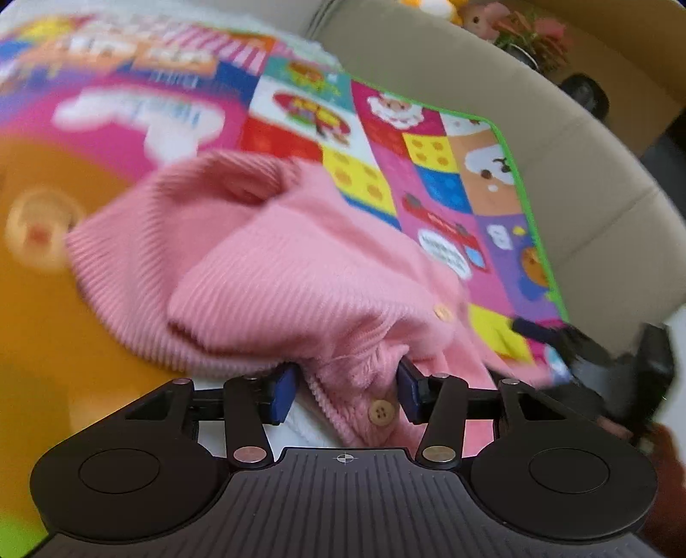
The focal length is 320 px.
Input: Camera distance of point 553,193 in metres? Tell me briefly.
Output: I'd estimate 0.467 m.
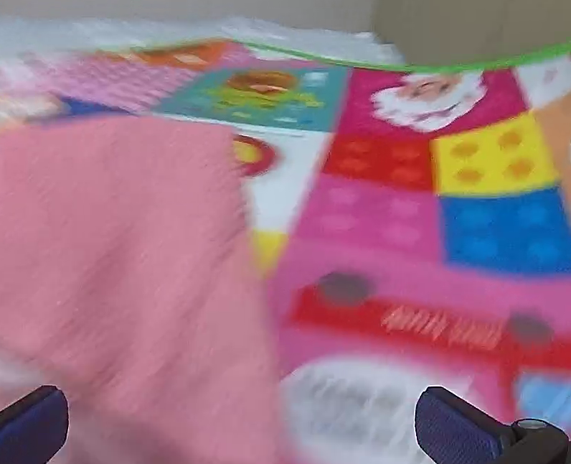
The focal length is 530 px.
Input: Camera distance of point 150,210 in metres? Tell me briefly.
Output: I'd estimate 0.208 m.
